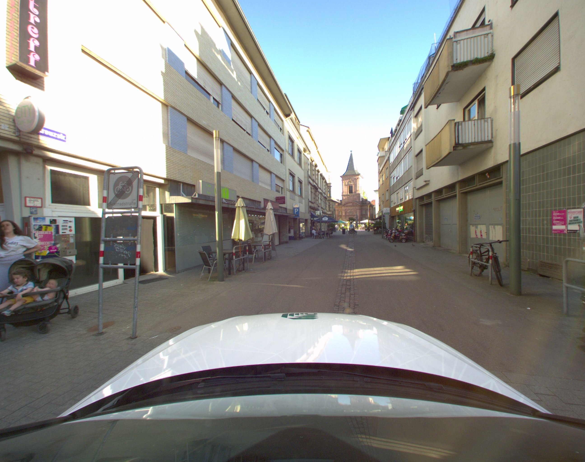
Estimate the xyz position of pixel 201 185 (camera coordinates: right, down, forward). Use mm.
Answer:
(-3479, -1617, 8019)

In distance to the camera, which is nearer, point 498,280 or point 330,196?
point 498,280

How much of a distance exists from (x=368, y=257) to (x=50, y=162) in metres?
11.5

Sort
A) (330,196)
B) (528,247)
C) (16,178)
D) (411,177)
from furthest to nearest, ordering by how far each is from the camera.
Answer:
(330,196)
(411,177)
(528,247)
(16,178)

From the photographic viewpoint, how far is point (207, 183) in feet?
27.0

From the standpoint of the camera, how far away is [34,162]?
176 inches

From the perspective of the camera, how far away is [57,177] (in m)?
5.05

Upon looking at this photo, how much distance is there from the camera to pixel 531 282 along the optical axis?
5.62 meters

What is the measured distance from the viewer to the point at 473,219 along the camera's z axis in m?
10.6

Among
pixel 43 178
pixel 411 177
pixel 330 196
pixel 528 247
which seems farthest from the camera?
pixel 330 196

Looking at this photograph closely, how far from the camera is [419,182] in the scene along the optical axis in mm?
16616

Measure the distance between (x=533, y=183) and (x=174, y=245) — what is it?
1151cm

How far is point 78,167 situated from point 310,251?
10.8 m

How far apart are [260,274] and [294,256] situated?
4466mm

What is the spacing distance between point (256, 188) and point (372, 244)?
10.7m

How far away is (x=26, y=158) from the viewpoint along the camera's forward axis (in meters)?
4.37

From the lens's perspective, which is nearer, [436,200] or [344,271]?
[344,271]

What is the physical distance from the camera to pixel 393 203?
28025 millimetres

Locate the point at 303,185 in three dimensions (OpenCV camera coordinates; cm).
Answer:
(96, -583, 2927)

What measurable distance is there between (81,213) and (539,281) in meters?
11.7

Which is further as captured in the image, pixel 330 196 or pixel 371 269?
pixel 330 196

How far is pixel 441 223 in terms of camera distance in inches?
572

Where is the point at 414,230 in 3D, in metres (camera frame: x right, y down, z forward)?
(10.05, 0.11, 18.65)
